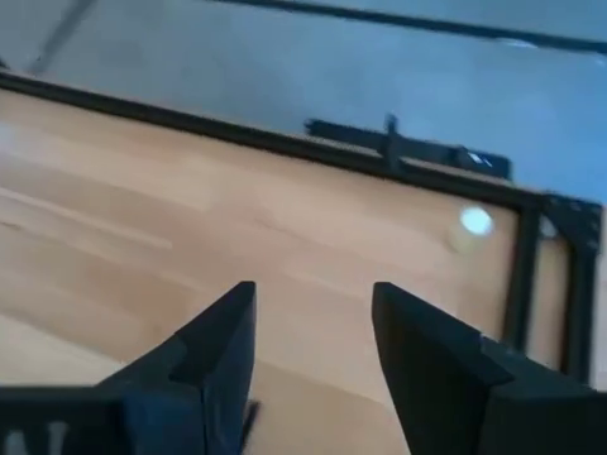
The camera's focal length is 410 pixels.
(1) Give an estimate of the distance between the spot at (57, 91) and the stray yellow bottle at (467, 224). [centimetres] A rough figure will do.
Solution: Estimated: 59 centimetres.
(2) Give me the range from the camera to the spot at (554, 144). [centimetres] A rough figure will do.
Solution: 148 centimetres.
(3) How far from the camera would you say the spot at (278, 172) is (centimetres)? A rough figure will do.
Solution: Roughly 51 centimetres from the viewpoint.
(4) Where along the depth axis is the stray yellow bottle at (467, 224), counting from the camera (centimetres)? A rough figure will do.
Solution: Close to 46 centimetres.
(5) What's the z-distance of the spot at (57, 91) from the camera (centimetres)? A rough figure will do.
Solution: Roughly 58 centimetres from the viewpoint.
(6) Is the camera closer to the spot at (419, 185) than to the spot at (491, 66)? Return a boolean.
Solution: true
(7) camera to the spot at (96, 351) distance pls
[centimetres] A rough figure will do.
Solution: Its depth is about 43 centimetres.
